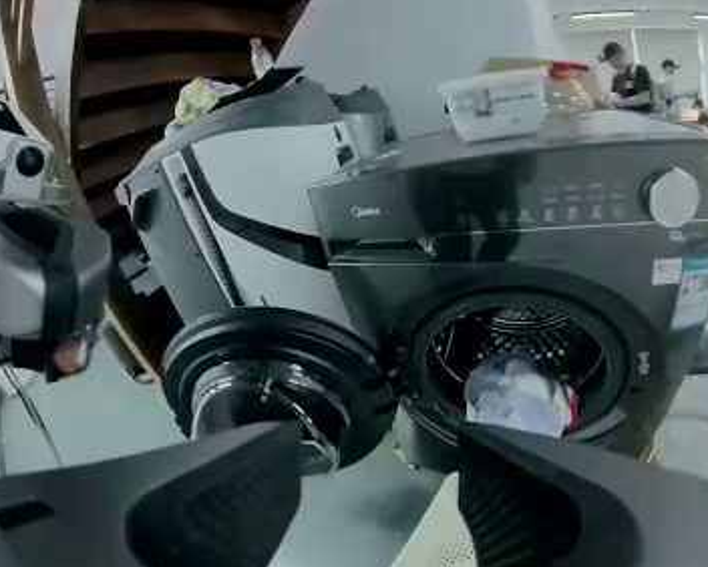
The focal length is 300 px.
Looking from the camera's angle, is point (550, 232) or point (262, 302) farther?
point (262, 302)

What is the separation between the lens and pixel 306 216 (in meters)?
0.70

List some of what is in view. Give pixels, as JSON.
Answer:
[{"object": "blue-and-white sticker", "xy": [700, 286]}]

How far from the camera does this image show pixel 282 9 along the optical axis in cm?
141.0

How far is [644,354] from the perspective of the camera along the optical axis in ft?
1.07

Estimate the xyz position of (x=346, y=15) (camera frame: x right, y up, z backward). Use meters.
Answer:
(-0.062, 1.457, -1.335)

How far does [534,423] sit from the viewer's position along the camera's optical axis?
482mm

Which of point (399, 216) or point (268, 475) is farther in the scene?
point (399, 216)

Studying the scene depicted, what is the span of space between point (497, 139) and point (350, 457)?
689 mm

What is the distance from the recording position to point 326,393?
1.694ft

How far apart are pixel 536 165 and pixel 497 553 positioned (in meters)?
0.34

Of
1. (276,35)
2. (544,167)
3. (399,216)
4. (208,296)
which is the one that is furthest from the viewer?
(276,35)

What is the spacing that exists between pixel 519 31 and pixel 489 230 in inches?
60.90

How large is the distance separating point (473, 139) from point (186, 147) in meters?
0.63

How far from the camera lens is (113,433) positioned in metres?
1.37

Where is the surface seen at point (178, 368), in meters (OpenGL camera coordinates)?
(-0.325, -0.156, -0.513)

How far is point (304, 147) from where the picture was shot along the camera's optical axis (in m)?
0.68

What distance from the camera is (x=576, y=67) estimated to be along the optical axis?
73.3cm
